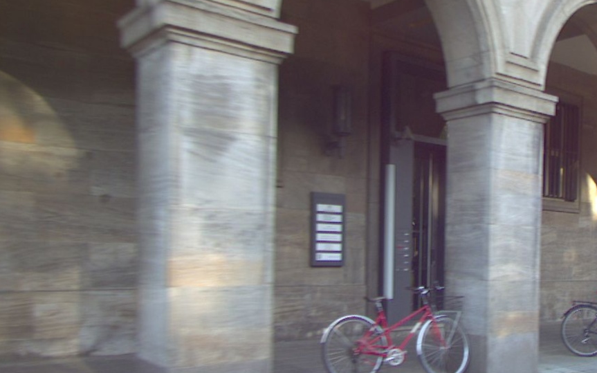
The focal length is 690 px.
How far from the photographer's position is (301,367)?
7.69m

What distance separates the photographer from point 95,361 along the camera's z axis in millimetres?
7968

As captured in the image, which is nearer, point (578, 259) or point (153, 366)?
point (153, 366)

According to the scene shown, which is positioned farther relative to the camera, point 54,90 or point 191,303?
point 54,90

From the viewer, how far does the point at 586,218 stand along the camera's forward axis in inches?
551

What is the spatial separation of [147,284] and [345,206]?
5.07 meters

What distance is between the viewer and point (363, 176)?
10787 millimetres

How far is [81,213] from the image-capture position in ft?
27.9

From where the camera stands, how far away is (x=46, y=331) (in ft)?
26.8

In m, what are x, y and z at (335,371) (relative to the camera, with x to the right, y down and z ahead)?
(0.38, 1.82, 6.91)

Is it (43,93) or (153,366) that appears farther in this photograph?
(43,93)

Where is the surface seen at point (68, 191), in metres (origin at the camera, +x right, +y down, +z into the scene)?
(-2.62, 0.08, 8.44)

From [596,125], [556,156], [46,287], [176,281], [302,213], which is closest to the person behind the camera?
[176,281]

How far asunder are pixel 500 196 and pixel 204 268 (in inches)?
141

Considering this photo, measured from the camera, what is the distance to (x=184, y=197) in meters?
5.48

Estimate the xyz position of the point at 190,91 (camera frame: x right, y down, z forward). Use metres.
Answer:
(-0.81, -0.69, 5.57)

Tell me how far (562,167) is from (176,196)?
10.7 metres

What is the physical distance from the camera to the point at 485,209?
24.4 ft

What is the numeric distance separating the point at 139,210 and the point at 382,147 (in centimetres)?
577

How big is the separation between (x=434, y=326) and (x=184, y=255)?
3177mm

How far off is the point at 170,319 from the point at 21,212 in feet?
11.7

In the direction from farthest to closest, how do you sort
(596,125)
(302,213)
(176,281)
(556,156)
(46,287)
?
1. (596,125)
2. (556,156)
3. (302,213)
4. (46,287)
5. (176,281)

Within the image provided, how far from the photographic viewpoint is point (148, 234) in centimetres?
574
